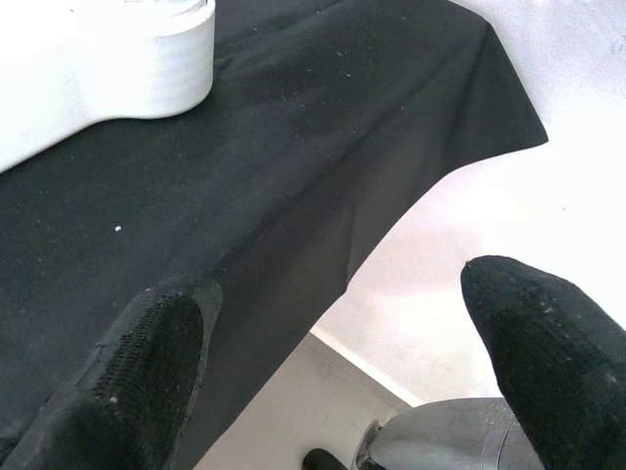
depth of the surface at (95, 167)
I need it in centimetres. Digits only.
17.9

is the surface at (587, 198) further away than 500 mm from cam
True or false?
false

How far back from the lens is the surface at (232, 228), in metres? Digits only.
0.170

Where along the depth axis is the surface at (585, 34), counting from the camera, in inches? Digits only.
12.1

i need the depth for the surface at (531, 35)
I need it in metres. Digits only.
0.325

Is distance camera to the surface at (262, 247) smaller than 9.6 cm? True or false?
false

